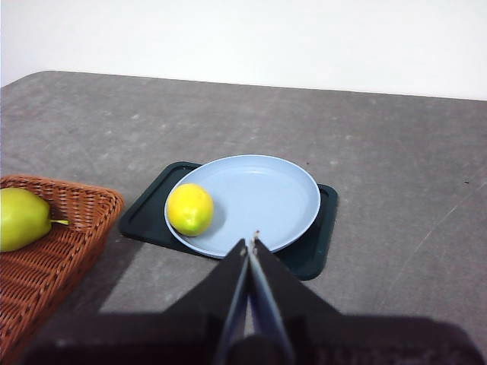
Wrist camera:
I'm curious how wide the lemon @ (190, 204) is. I need it in millimetres.
53mm

What distance is the light blue plate @ (264, 194) from the camera at (millimetres)?
475mm

What is the distance between the camera and the basket @ (62, 249) (millimetres)?
416mm

